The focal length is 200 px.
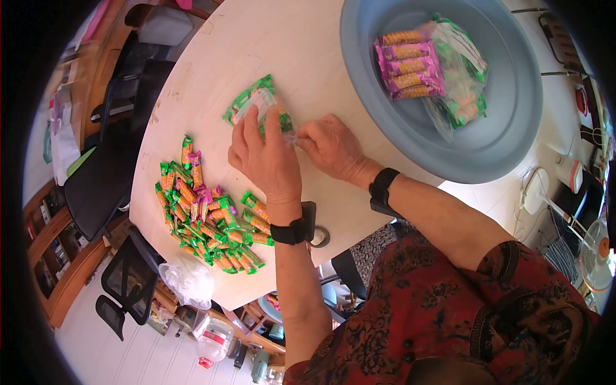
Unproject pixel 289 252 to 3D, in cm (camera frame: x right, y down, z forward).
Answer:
(-5.2, 7.5, 29.5)

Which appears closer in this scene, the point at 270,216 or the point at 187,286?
the point at 270,216

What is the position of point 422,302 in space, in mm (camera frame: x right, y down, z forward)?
(111, 109, 178)

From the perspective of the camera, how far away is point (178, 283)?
1.544 ft

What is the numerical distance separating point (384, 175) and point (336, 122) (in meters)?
0.114

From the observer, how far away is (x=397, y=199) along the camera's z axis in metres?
0.265

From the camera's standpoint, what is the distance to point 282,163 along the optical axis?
0.836 feet

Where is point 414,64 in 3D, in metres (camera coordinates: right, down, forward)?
(0.135, -0.204, 0.211)

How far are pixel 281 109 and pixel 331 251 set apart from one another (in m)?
0.321

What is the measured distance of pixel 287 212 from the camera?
0.283 metres

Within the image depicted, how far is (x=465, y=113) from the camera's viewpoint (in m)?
0.236

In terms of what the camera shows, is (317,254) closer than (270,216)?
No

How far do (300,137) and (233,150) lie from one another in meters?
0.101

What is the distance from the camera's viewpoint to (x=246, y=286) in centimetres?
58.1

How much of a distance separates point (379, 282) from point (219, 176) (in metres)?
0.395

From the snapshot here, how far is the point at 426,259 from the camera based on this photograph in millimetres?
284

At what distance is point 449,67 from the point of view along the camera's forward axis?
0.201 meters

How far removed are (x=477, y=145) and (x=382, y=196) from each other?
203mm

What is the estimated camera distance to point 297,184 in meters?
0.283

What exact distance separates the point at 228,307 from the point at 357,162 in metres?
0.718

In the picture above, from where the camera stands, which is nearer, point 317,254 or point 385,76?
point 385,76
